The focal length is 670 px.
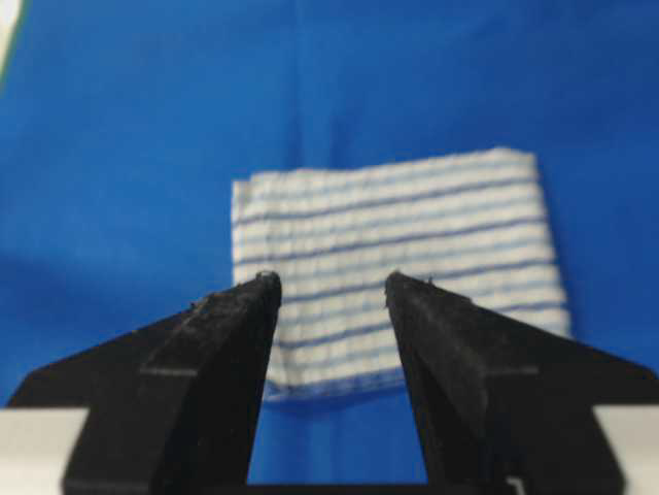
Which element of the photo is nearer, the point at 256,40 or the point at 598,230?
the point at 598,230

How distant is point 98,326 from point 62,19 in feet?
0.888

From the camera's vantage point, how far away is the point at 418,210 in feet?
1.316

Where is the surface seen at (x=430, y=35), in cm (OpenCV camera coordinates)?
(7.4, -15.4, 46.6)

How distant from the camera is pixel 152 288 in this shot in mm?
406

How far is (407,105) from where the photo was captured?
1.459 ft

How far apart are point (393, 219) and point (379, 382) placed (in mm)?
100

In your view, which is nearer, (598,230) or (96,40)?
(598,230)

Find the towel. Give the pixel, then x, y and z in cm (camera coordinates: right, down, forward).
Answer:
(395, 241), at (4.2, -0.9, 39.4)

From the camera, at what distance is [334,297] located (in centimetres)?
38.3

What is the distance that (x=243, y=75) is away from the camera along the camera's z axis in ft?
1.560

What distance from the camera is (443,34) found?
1.526ft

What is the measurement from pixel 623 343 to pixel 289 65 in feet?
0.929

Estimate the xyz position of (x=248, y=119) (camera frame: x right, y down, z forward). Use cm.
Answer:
(-5.2, -9.4, 45.7)

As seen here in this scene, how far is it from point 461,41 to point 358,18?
0.076 metres

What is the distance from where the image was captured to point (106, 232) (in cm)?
42.9

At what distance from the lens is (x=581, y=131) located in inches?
16.57
